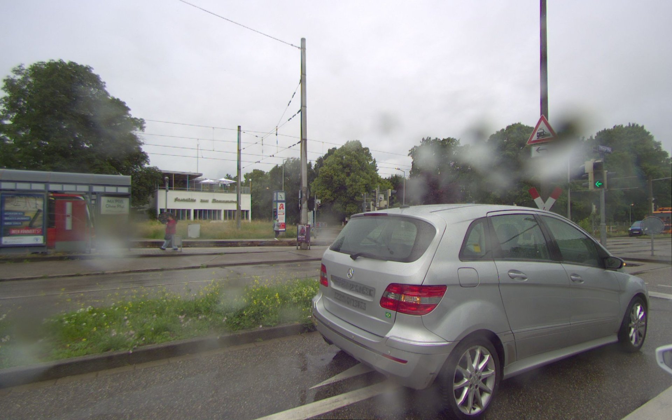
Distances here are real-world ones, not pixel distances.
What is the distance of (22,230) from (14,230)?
0.22 meters

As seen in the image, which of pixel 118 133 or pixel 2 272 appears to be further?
pixel 118 133

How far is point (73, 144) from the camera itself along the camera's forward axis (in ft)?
133

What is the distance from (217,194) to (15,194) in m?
38.7

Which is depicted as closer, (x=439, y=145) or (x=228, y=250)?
(x=228, y=250)

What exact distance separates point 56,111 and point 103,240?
32.0m

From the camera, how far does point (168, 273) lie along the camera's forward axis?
15572 mm

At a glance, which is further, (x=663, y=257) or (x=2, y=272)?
(x=663, y=257)

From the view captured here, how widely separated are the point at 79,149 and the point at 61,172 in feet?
11.5

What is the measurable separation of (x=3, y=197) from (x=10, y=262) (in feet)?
7.44

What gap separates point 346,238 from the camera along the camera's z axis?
11.9ft

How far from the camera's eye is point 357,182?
62735mm

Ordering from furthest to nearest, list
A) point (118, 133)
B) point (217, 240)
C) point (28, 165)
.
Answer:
1. point (118, 133)
2. point (28, 165)
3. point (217, 240)

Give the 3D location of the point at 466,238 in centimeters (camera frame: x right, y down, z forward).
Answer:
(105, 21, 283)

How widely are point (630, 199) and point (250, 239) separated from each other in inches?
3283

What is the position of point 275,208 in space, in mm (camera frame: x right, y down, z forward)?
(-5316, -312, 28892)

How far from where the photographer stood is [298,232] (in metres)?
17.8

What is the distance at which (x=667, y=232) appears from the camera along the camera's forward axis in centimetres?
3515

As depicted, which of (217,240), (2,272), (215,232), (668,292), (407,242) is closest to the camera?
(407,242)

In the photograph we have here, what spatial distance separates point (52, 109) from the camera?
1454 inches

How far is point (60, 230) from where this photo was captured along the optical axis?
42.7 feet

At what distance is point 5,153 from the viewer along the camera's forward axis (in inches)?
1461

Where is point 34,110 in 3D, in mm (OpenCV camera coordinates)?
(-31659, -10208, 35884)
